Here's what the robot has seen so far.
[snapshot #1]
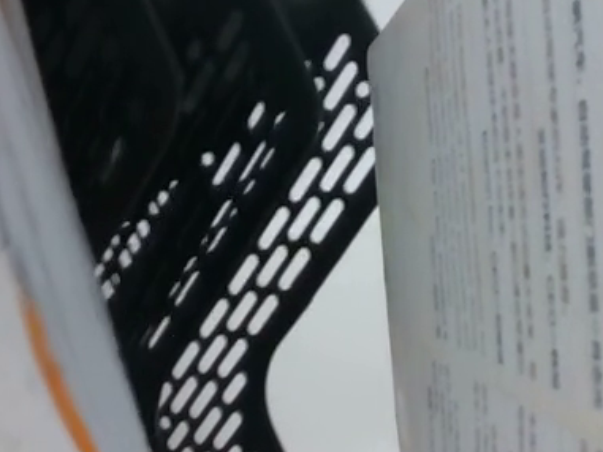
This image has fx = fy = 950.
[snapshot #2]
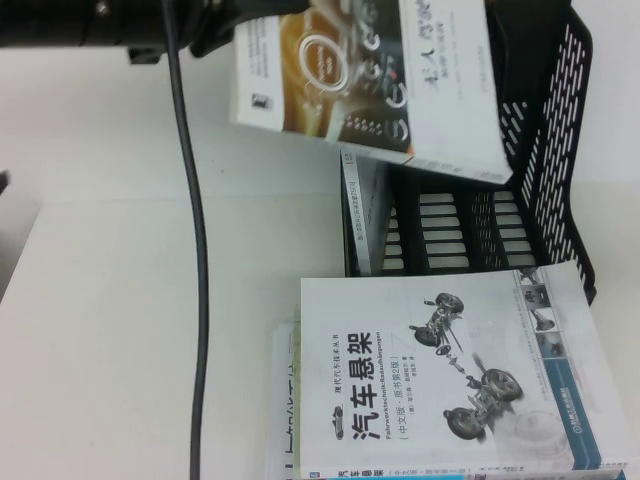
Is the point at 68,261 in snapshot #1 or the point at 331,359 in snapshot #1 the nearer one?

the point at 68,261 in snapshot #1

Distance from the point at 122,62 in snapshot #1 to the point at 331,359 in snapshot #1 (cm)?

32.3cm

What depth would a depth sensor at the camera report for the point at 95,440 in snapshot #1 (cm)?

21.8cm

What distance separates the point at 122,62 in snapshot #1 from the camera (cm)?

33.0cm

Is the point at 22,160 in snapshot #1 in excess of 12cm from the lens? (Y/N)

Y

